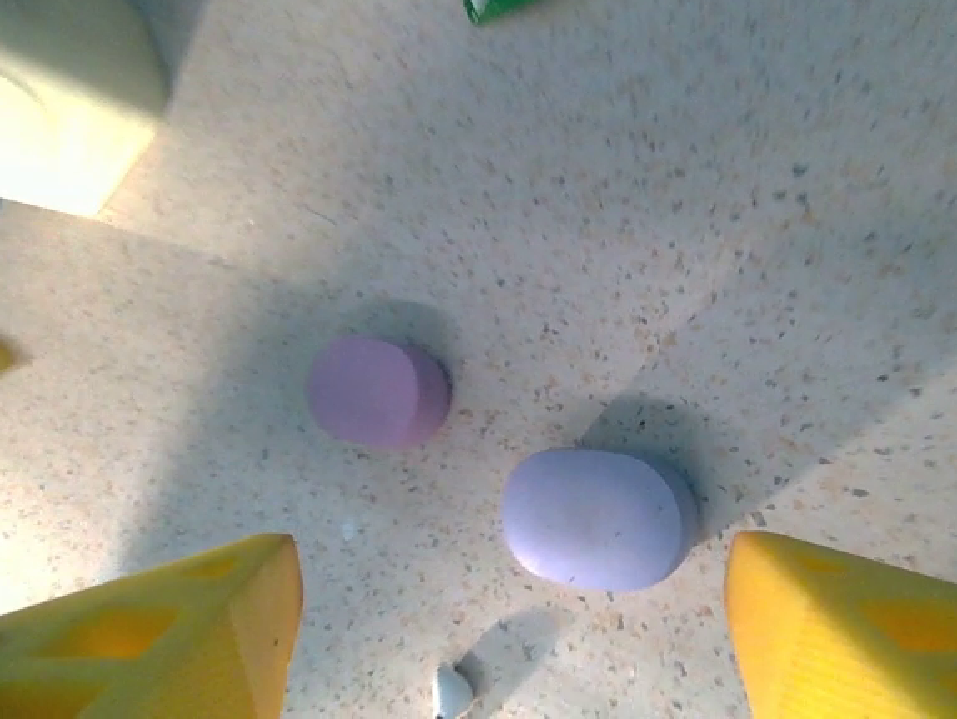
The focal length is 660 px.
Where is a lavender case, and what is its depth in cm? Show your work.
Location: (599, 516)
Endpoints: (500, 510), (697, 529)
Apparent size = √((697 - 500)² + (529 - 510)²) = 198 px
Actual size ≈ 6.0 cm
Distance = focal length · actual size / apparent size = 660 · 6.0 / 198 = 20.0 cm
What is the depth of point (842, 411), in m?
0.183
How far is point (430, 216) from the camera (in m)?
0.276
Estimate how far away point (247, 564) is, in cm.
7.9
